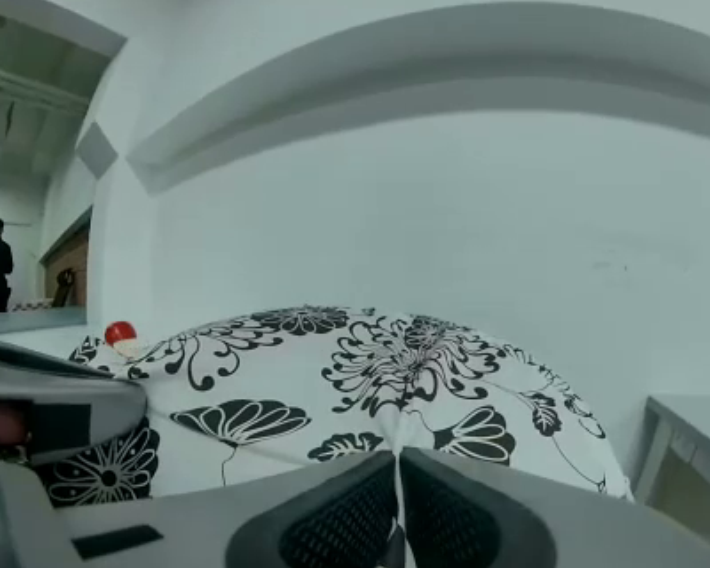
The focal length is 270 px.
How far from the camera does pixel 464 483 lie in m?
0.06

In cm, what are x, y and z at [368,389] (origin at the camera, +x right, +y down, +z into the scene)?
(0.6, 5.7, 13.8)

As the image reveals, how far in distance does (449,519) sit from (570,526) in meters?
0.04

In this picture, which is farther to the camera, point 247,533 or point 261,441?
point 261,441

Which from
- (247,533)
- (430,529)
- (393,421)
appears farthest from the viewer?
(393,421)

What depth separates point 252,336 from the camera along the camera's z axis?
0.17 meters

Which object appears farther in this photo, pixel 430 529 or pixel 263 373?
pixel 263 373

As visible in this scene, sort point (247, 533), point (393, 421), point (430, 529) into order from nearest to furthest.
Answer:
point (247, 533)
point (430, 529)
point (393, 421)

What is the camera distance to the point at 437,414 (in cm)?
11.6

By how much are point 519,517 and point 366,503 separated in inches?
1.84

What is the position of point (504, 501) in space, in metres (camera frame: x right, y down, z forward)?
(0.037, 0.056, 0.049)

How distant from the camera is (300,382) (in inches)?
5.76

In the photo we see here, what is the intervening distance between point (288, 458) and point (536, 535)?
0.11 metres

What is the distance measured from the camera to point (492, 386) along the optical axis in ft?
0.41

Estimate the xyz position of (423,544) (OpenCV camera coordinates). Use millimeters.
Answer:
(21, 93, 68)

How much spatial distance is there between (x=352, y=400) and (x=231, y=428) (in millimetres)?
67

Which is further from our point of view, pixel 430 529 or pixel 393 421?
pixel 393 421

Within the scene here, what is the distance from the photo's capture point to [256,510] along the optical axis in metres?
0.05

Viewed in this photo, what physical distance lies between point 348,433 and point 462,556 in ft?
0.25

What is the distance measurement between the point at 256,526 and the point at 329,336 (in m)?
0.13

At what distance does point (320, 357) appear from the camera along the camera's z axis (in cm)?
16.0

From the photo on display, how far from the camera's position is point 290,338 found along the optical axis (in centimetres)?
17.4

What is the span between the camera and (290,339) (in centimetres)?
17.2
